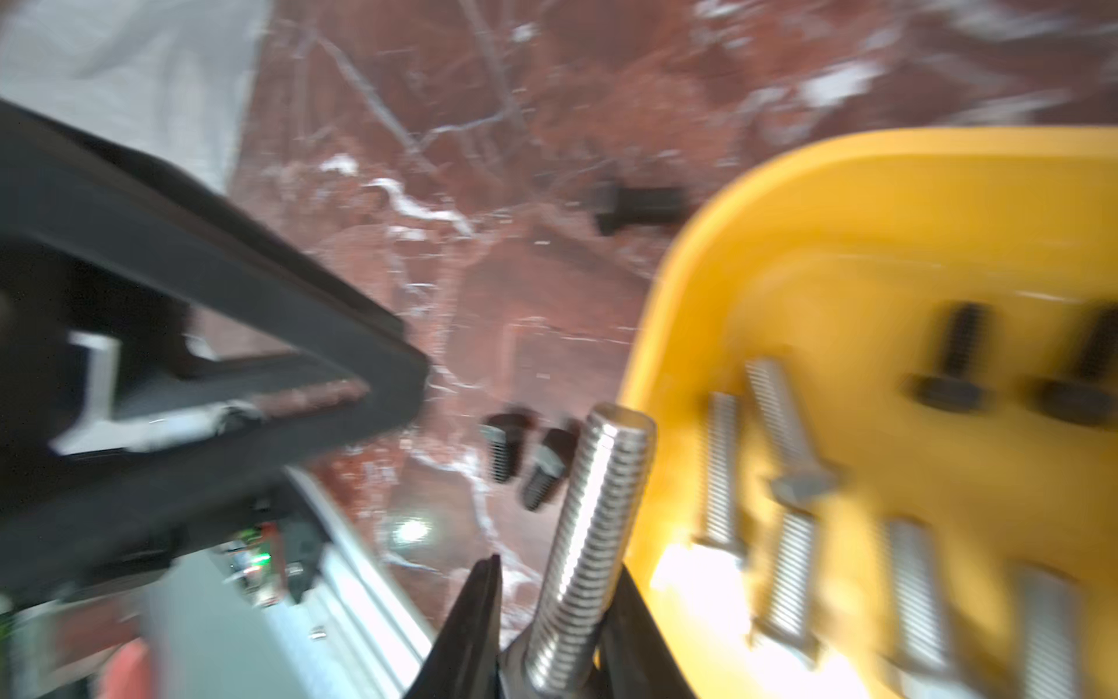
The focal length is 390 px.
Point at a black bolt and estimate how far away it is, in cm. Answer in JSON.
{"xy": [949, 391], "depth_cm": 12.2}
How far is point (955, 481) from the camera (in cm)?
13.2
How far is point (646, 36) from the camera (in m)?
0.199
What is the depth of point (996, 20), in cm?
13.5
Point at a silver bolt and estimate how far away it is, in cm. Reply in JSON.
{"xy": [805, 482], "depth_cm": 13.5}
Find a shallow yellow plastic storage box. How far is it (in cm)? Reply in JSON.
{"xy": [817, 268], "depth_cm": 15.3}
